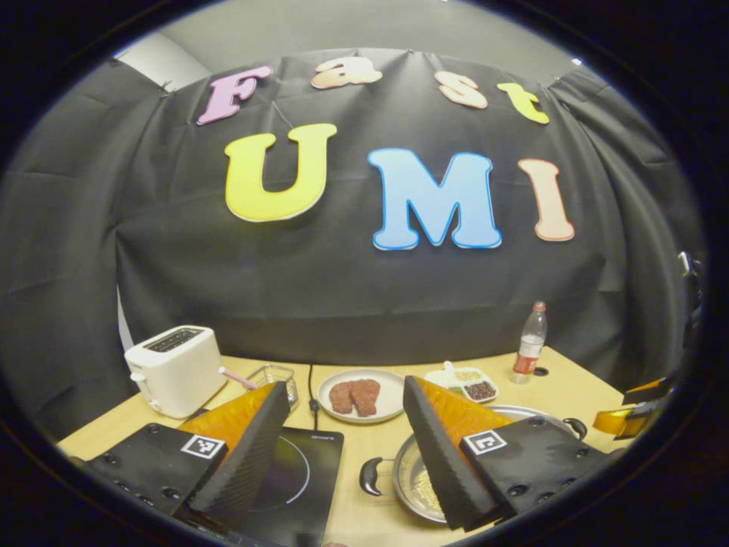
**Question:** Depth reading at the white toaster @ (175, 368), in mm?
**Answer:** 336 millimeters

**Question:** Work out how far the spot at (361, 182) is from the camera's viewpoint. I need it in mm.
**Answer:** 615 millimeters

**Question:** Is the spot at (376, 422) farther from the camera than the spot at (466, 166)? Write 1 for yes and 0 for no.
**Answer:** 0

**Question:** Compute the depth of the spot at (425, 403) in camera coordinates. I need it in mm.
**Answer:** 110 millimeters

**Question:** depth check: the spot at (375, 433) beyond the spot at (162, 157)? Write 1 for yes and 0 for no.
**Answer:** 0

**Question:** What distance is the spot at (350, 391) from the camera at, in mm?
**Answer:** 496 millimeters

